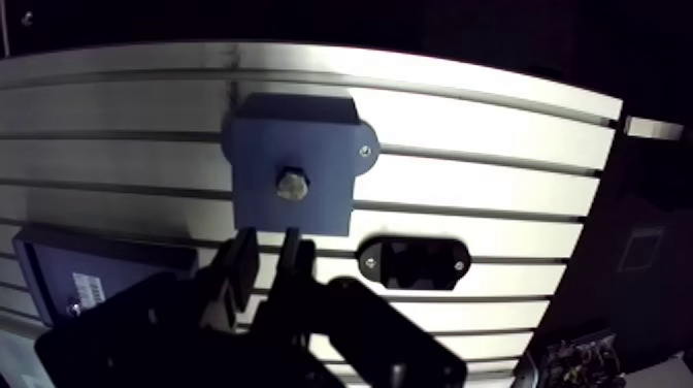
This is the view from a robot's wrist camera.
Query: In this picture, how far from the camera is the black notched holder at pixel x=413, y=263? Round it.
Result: Approx. 33 cm
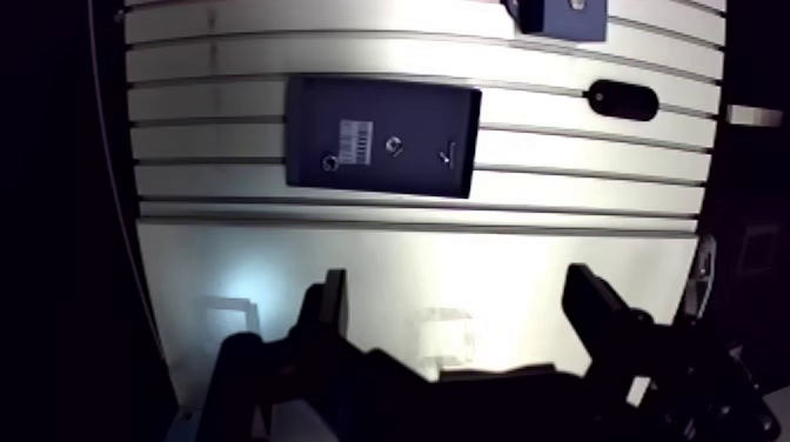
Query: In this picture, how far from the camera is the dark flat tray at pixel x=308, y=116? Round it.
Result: Approx. 50 cm
